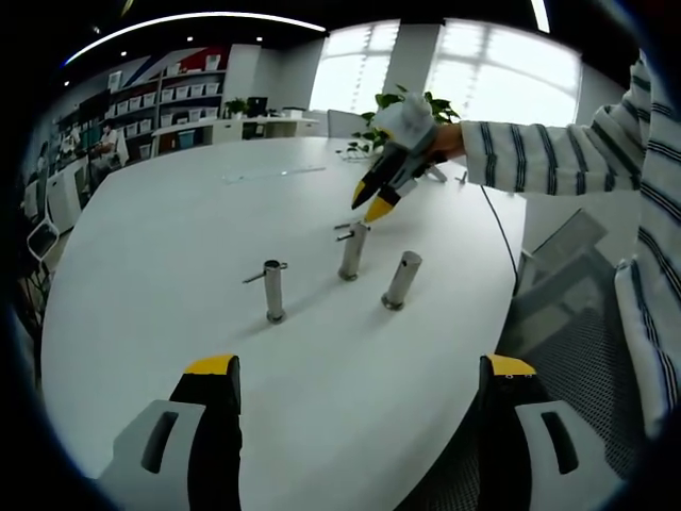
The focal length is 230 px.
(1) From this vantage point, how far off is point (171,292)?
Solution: ~7.2 inches
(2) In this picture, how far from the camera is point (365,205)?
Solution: ~17.5 inches
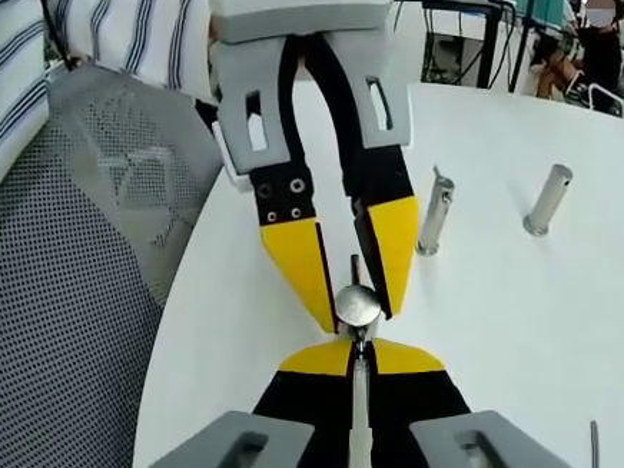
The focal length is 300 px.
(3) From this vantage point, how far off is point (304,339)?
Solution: ~6.9 inches
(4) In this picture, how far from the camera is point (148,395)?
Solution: ~5.9 inches
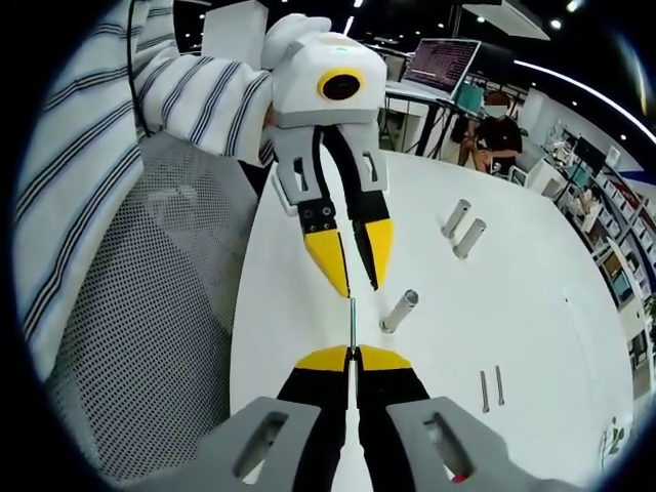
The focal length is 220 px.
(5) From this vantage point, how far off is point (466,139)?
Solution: ~65.2 inches
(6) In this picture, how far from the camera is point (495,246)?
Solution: ~12.7 inches
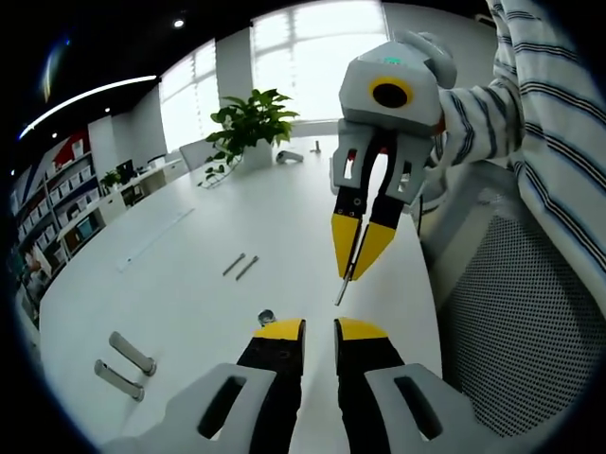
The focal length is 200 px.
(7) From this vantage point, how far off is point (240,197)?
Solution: ~20.9 inches
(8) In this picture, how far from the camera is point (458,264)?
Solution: ~9.3 inches
